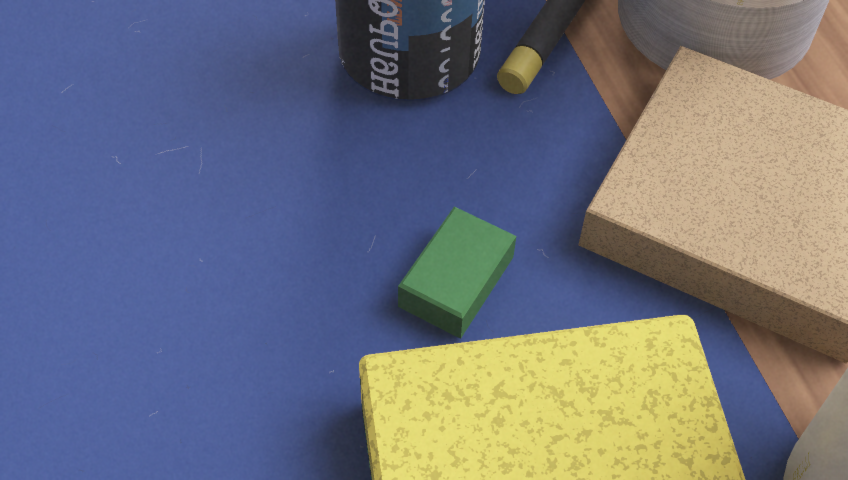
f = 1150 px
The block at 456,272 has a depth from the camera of thirty-six centimetres.
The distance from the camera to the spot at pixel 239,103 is forty-two centimetres.
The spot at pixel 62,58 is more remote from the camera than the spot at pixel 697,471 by twelve centimetres.
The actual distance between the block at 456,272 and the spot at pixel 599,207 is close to five centimetres.
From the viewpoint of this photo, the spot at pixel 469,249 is thirty-seven centimetres away.
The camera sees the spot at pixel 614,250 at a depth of thirty-eight centimetres.
